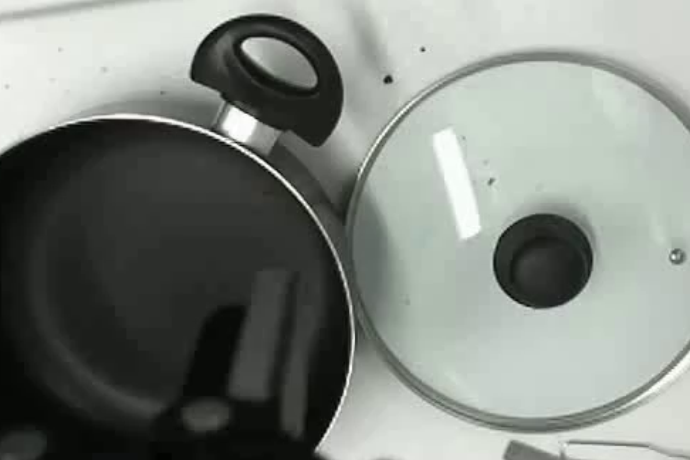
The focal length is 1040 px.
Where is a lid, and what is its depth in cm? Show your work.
Pixel: (544, 259)
Opposite edges: (530, 59), (554, 426)
Size in pixels = sqrt((554 - 530)^2 + (426 - 59)^2) = 368 px
Physical size ≈ 24.3 cm
Distance from the camera = focal length * physical size / size in pixels = 1040 * 24.3 / 368 = 68.7 cm
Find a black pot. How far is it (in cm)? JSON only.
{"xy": [102, 249], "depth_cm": 68.3}
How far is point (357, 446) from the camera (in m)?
0.70
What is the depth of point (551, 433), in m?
0.69
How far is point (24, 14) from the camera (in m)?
0.64
